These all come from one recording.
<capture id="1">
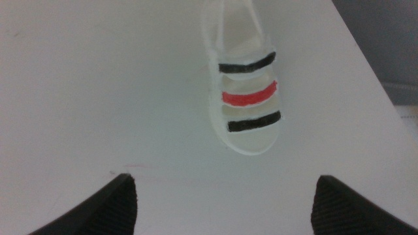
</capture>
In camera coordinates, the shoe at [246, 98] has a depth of 229 mm.
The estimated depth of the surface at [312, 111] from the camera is 254 mm.
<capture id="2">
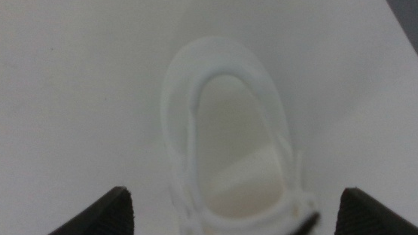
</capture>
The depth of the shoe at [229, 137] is 153 mm.
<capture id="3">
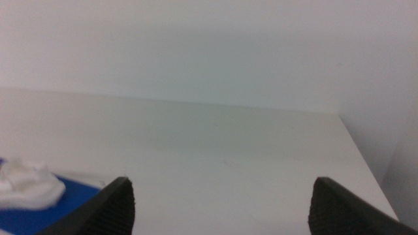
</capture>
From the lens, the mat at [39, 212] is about 356 mm away.
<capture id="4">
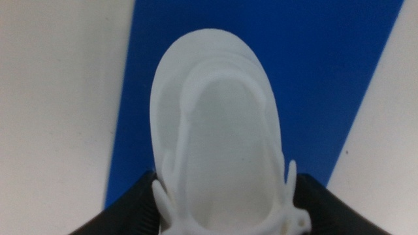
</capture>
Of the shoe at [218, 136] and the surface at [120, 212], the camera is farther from the shoe at [218, 136].
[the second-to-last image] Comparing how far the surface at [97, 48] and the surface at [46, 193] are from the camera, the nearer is the surface at [46, 193].
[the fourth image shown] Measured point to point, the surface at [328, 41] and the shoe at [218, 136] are 60 mm apart.
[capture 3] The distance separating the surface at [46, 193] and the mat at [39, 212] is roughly 24 mm.
